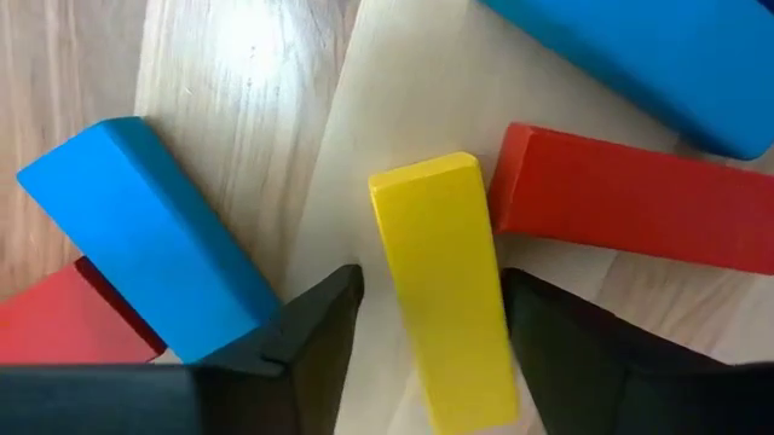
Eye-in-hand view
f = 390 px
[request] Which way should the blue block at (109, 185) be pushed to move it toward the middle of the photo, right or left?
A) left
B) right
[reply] B
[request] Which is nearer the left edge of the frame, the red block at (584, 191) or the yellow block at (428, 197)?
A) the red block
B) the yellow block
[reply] B
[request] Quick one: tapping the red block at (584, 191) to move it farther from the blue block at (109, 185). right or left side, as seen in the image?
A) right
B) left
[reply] B
